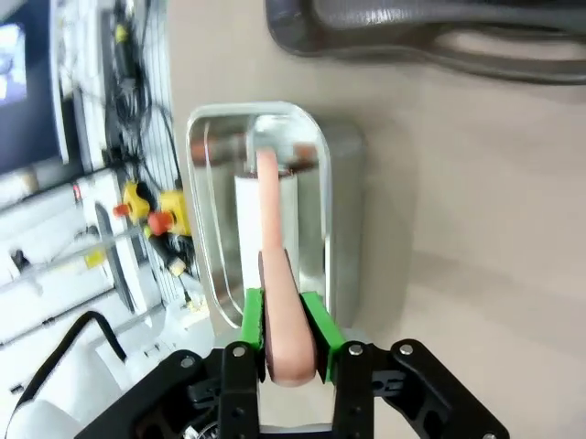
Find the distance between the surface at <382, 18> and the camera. 16.5 centimeters
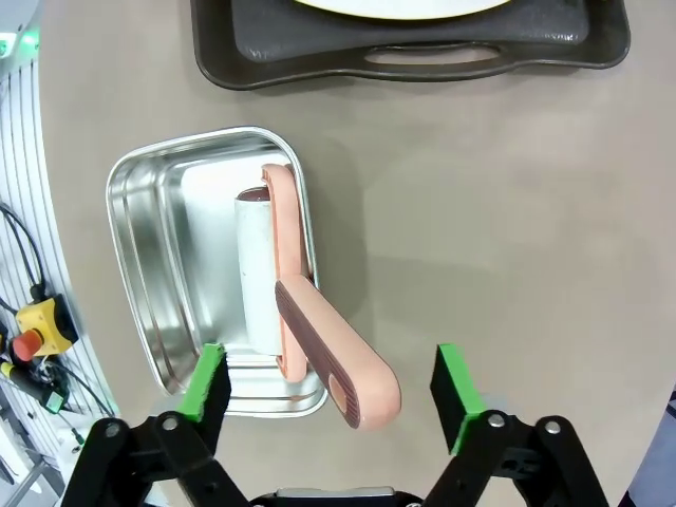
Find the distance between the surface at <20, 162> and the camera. 41.1 centimeters
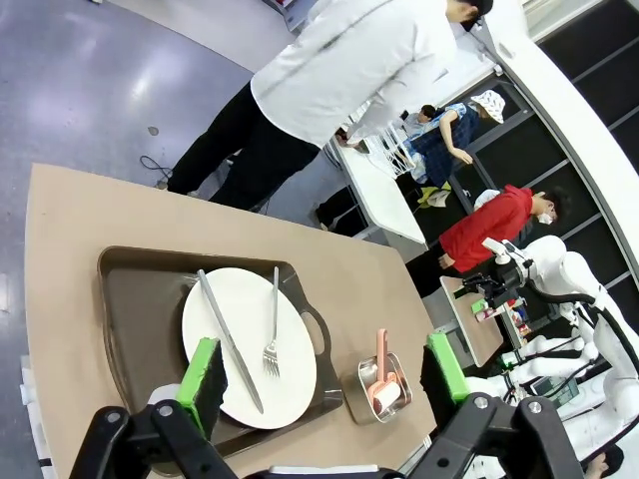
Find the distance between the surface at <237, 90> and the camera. 286.4 centimeters
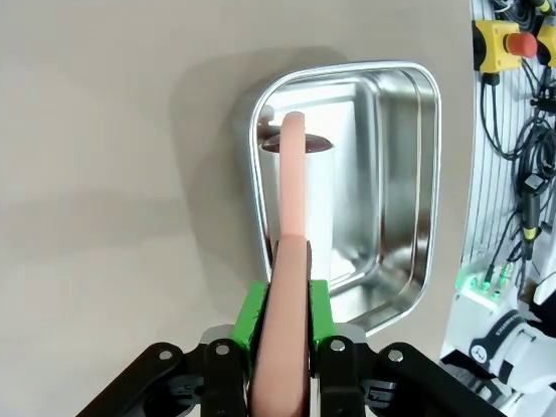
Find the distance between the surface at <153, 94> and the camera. 19.0 centimeters
